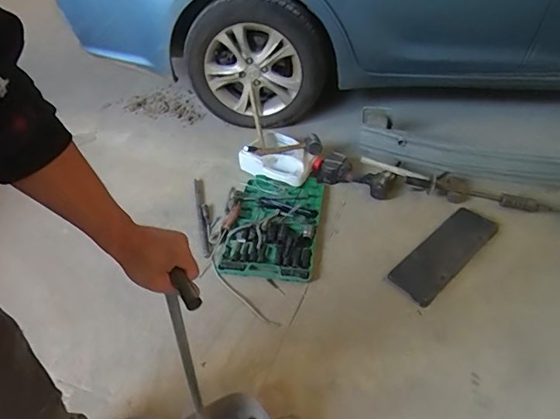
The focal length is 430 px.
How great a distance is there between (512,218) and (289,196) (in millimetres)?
759

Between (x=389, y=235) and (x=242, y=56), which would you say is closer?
(x=389, y=235)

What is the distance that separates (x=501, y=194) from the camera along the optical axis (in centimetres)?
147.9

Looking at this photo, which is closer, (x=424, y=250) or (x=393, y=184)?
(x=424, y=250)

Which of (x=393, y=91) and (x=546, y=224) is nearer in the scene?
(x=546, y=224)

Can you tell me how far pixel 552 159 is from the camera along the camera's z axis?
1.425 meters

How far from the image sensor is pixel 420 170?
1.632 m

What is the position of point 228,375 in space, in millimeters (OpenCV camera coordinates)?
(-135, 437, 1145)

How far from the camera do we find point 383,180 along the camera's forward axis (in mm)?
1588

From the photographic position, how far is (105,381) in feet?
3.724

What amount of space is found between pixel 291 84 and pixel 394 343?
3.644 ft

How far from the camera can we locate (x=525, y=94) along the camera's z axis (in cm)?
159.9

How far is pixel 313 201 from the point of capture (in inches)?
61.99

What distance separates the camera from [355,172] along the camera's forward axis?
64.23 inches

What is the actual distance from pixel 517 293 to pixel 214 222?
38.42 inches

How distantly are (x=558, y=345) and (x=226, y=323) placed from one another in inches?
34.55

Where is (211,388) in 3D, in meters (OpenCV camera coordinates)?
(-0.177, 0.458, 1.112)

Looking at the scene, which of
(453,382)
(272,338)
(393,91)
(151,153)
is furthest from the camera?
(151,153)

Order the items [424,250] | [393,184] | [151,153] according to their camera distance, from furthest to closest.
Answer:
[151,153] → [393,184] → [424,250]

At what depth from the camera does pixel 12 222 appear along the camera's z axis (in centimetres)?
138.1

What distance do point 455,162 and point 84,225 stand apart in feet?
4.476

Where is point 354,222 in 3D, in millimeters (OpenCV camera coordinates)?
(261, 46, 1516)

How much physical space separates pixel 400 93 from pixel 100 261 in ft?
4.360
